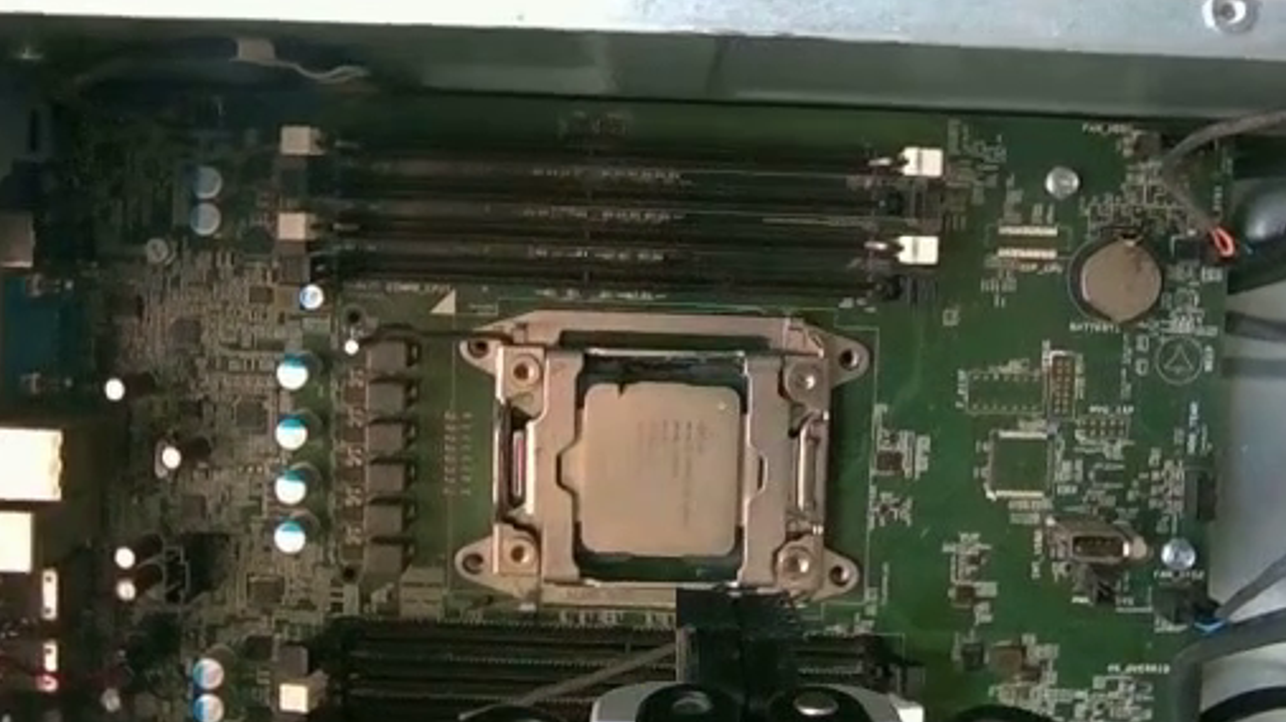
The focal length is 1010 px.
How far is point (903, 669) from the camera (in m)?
0.26
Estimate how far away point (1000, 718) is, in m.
0.11
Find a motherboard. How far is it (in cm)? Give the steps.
Position in the image: (463, 377)
Edge pixels: (117, 470), (1212, 451)
Size in the image = sqrt((1212 - 117)^2 + (470 - 451)^2) = 1095 px
Physical size ≈ 28.8 cm
Depth = focal length * physical size / size in the image = 1010 * 28.8 / 1095 = 26.6 cm
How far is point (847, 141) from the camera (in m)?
0.26
